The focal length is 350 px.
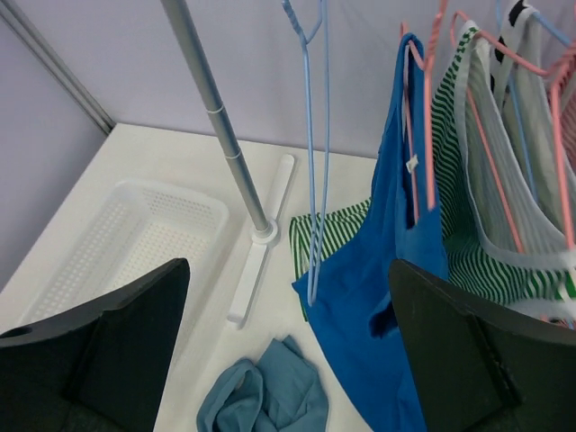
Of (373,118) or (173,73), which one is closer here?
(373,118)

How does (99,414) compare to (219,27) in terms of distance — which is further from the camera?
(219,27)

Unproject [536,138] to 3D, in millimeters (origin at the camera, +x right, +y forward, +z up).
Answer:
(232, 329, 77)

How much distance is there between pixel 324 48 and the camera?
0.545m

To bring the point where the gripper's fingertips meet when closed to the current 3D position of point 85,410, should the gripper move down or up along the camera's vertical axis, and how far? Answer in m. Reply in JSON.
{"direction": "down", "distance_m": 0.022}

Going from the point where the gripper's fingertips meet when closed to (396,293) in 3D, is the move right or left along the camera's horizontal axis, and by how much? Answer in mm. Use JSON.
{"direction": "right", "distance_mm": 43}

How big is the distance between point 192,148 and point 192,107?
10.1cm

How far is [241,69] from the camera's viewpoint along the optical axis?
63.7 cm

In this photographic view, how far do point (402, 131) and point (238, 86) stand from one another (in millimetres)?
398

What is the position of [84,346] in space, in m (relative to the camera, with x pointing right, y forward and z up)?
(-0.044, 0.074, -0.027)

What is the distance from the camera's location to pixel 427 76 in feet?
0.795

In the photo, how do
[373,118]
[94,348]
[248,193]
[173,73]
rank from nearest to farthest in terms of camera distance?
[94,348] < [248,193] < [373,118] < [173,73]

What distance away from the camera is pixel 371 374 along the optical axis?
53.5 cm

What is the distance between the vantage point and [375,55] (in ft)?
1.746

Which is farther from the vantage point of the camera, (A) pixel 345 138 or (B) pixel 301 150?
(B) pixel 301 150

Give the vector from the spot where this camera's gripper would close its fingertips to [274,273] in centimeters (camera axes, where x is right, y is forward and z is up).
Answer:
(-3.1, 50.0, -7.9)

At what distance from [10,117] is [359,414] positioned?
0.865 meters

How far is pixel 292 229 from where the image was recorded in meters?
0.683

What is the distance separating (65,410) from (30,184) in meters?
0.904

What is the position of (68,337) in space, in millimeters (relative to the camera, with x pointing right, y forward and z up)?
(-46, 71, -24)

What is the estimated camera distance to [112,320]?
86 millimetres

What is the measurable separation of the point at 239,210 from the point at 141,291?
63.0cm

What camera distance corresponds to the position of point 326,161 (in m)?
0.746

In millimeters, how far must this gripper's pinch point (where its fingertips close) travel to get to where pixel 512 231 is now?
248

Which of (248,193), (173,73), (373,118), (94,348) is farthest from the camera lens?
(173,73)

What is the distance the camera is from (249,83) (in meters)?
0.660
